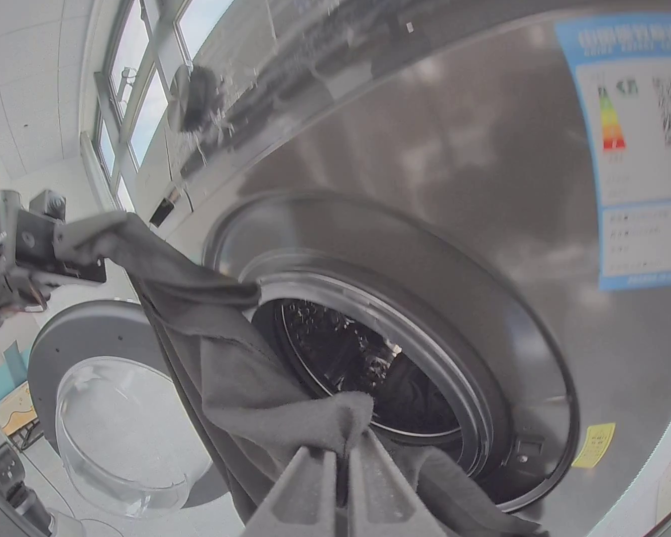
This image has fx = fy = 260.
**Compare the depth of the spot at pixel (388, 146) and the spot at pixel (365, 217). Which is farther?**
The spot at pixel (365, 217)

**Compare the depth of the spot at pixel (124, 325) and the spot at pixel (484, 131). Which is farther?**
The spot at pixel (124, 325)

**Compare the depth of the spot at pixel (227, 74) and the spot at pixel (496, 247). Which is farther?**
The spot at pixel (227, 74)

**How far away from the viewer does the spot at pixel (504, 171) sit? Give it in millimeters. A rough figure will do.**
94 mm

**How far off is the spot at pixel (504, 171) from the spot at pixel (227, 74)? Give it in millimeters. A rough figure will do.**
177 mm

**What is the distance between the spot at pixel (388, 146) and the spot at pixel (484, 131), measured point to point? Give it in millimeters. A rough figure will do.**
44 mm

**Give me the direct distance from the spot at pixel (124, 325) to the spot at pixel (365, 217). Give it in millimeters. A rough figure will do.**
373 mm

